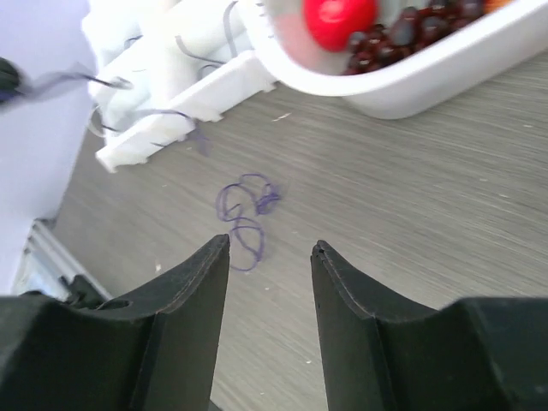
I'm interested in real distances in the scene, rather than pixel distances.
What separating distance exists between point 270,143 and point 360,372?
0.38 meters

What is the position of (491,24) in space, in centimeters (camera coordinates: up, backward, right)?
(10.4, -19.0, 12.4)

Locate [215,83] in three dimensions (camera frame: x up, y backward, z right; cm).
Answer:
(14.3, -39.2, -7.0)

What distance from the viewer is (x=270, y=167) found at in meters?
0.42

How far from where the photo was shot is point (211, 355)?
111 millimetres

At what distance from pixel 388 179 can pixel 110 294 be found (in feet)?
1.60

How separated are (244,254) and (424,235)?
0.22 m

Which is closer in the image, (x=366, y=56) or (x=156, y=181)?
(x=366, y=56)

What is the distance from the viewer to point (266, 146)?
0.43 meters

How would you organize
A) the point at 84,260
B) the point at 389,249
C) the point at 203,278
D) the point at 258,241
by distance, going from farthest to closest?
the point at 84,260
the point at 258,241
the point at 389,249
the point at 203,278

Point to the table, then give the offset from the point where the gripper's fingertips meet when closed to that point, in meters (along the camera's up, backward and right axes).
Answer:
(245, 214), offset (0.006, -0.289, -0.036)

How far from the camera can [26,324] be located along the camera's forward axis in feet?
0.11

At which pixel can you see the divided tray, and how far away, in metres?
(170, 111), 0.424 metres

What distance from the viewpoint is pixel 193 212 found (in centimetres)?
48.5

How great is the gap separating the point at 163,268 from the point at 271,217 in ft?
0.67

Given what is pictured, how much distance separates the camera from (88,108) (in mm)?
715

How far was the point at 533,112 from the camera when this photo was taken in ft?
0.95

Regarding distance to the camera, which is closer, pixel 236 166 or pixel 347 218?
pixel 347 218

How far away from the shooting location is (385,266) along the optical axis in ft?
1.12
